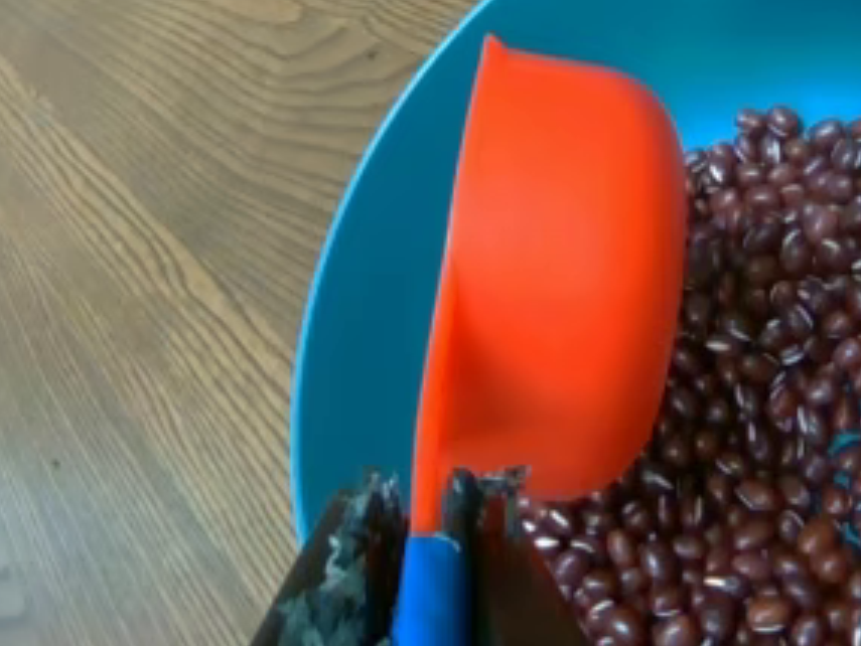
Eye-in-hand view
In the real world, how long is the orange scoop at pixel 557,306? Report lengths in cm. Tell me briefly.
5.5 cm end to end.
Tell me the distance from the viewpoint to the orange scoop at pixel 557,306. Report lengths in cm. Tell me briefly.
About 11.3 cm from the camera.
